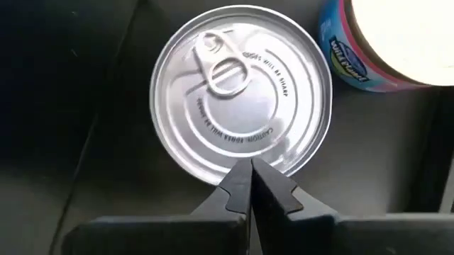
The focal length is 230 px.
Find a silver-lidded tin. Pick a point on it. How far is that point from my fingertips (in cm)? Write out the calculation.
Where the fingertips would meet: at (252, 166), depth ≈ 10.9 cm
Silver-lidded tin: at (240, 88), depth ≈ 13.1 cm
Forward = object depth - fingertip depth = 13.1 - 10.9 = 2.2 cm
Right of the fingertips ≈ -0.5 cm
Down from the fingertips ≈ -4.1 cm
Total distance = √(forward² + right² + down²) = √(2.2² + (-0.5)² + (-4.1)²) = 4.7 cm
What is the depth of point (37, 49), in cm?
13.9
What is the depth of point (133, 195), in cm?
14.1
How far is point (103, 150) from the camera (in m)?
0.14
